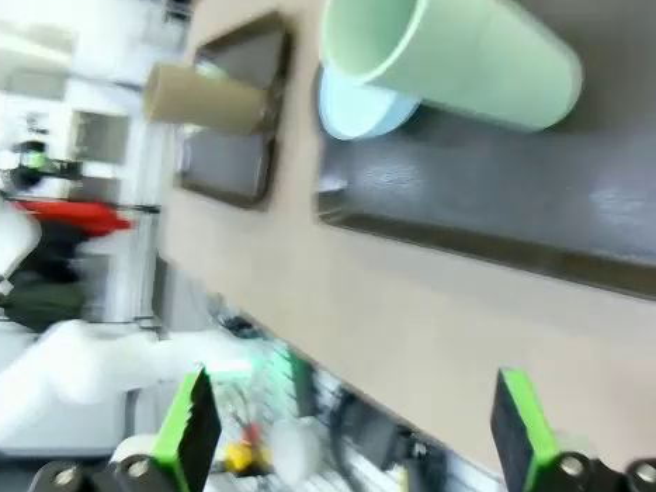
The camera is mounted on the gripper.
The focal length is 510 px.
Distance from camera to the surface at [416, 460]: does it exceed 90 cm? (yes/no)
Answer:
no
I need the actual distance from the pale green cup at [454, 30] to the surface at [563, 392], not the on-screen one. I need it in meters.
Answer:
0.243 m
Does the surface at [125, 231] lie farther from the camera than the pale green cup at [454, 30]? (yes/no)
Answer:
yes
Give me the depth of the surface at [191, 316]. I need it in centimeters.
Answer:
338.8 cm
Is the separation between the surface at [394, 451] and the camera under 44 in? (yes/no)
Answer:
yes
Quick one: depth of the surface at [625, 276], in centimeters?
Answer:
26.7 cm
